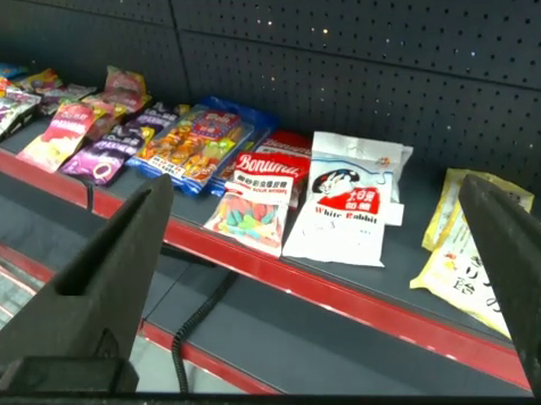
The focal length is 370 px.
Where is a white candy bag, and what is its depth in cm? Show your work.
Location: (357, 165)
Edges: (308, 191), (394, 211)
Size in the image = √((394 − 308)² + (211 − 191)²) = 88 px
Actual size ≈ 12.8 cm
Distance = focal length × actual size / size in the image = 370 × 12.8 / 88 = 53.8 cm
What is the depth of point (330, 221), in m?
0.529
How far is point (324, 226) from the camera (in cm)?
52.7
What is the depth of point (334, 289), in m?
0.500
